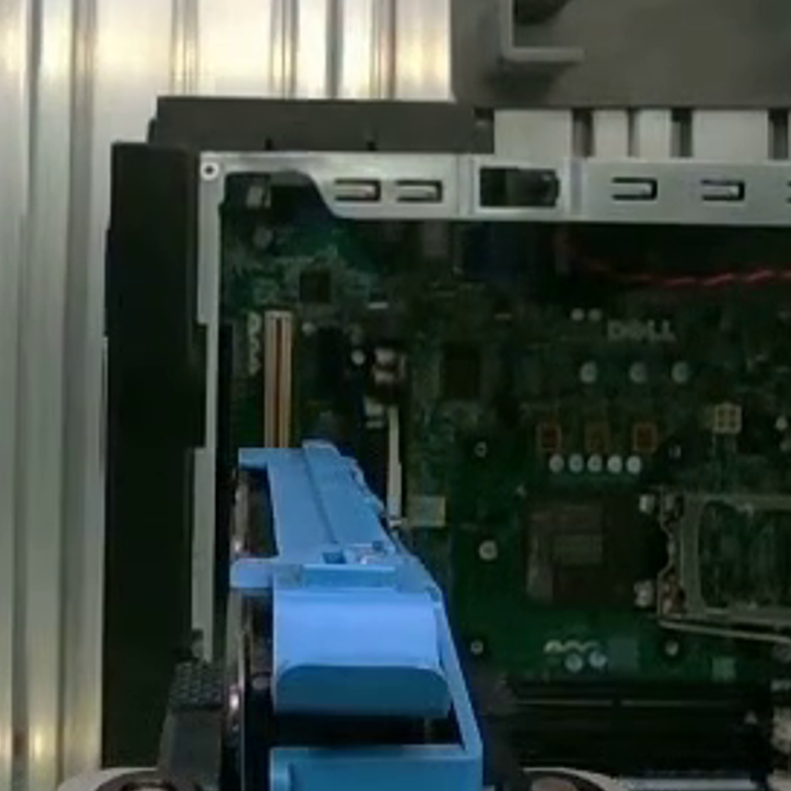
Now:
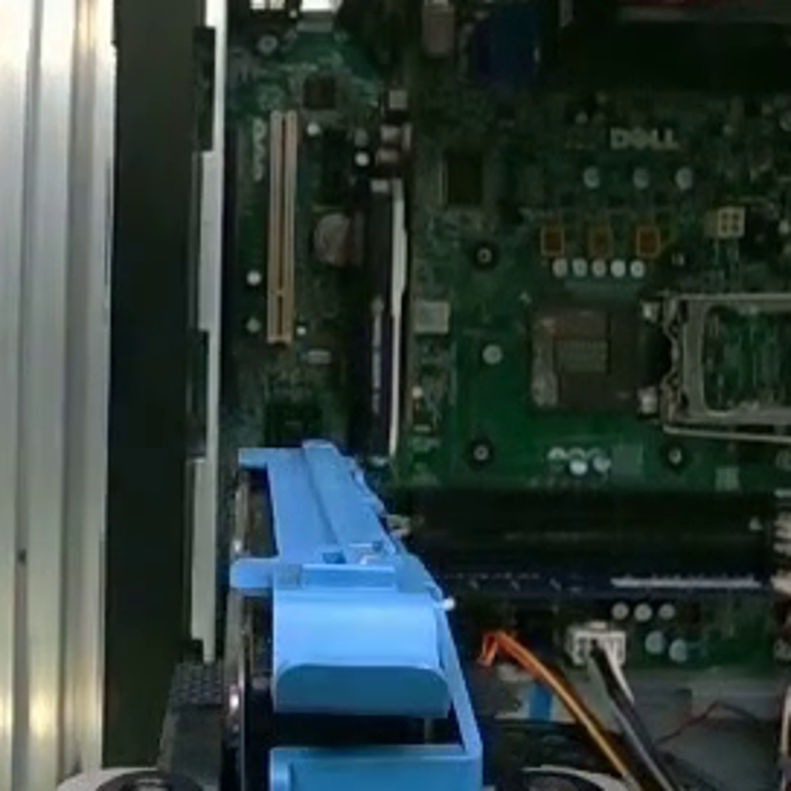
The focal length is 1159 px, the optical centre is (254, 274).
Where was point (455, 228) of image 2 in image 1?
[451, 422]
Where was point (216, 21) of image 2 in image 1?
[208, 318]
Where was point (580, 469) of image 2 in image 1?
[576, 665]
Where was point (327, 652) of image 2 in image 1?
moved
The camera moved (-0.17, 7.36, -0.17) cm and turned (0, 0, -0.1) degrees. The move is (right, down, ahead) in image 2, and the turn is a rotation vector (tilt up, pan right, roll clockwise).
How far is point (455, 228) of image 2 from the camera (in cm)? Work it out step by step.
Match in image 1: (451, 422)
Lens distortion: small
Without the rotation = (451, 422) rotated by (0, 0, 0.1) degrees = (451, 422)
Parallax in y = 422 − 228 = 194 px
Pixels from centre = 422 − 274 = 148 px
Depth = (focal length × move down − pixels from centre × move ahead) / parallax = (1159 × 7.36 − 148 × (-0.17)) / 194 = (8530.24 − (-25.16)) / 194 = 8555.4 / 194 = 44.1 cm
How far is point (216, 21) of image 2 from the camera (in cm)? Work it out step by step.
Match in image 1: (208, 318)
Lens distortion: small
Without the rotation = (208, 318) rotated by (0, 0, 0.1) degrees = (208, 318)
Parallax in y = 318 − 21 = 297 px
Pixels from centre = 318 − 274 = 44 px
Depth = (focal length × move down − pixels from centre × move ahead) / parallax = (1159 × 7.36 − 44 × (-0.17)) / 297 = (8530.24 − (-7.48)) / 297 = 8537.72 / 297 = 28.7 cm
